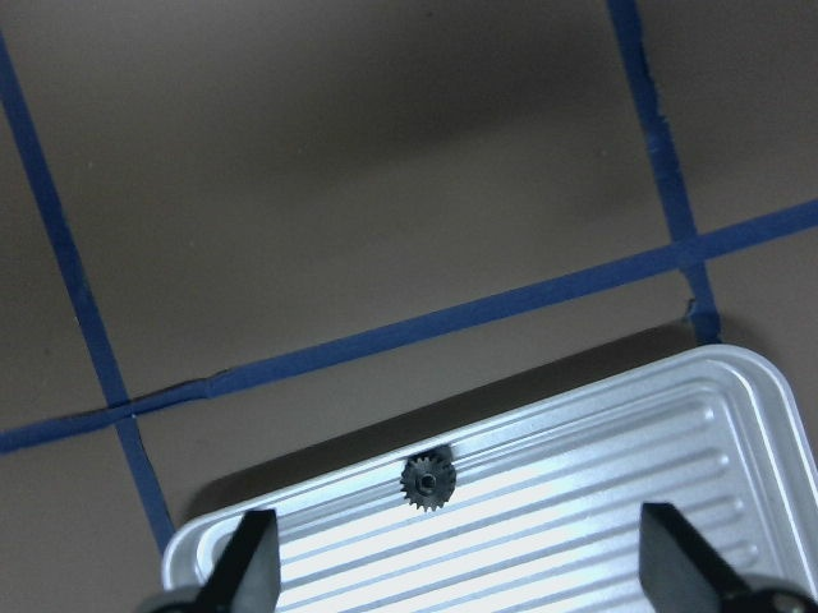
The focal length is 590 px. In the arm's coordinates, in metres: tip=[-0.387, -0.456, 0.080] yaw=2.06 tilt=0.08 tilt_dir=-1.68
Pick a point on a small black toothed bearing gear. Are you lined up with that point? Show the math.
Small black toothed bearing gear: pixel (427, 479)
Spot straight below the gripper: (454, 439)
Offset right in the picture ≈ -0.011 m
Offset up in the picture ≈ -0.014 m
Picture right, in the arm's axes = (cos(yaw), sin(yaw)) = (cos(2.06), sin(2.06)) = (-0.470, 0.883)
Picture up, in the arm's axes = (-sin(yaw), cos(yaw)) = (-0.883, -0.470)
Move = offset right × picture right + offset up × picture up = -0.011 × (-0.470, 0.883) + (-0.014) × (-0.883, -0.470) = (0.018, -0.003) m
New position = tip + move = (-0.387, -0.456) + (0.018, -0.003) = (-0.369, -0.459) m
Length of the move = √(0.018² + (-0.003)²) = 0.018 m
Lined up (within 0.02 m)? 0.018 < 0.02, so yes
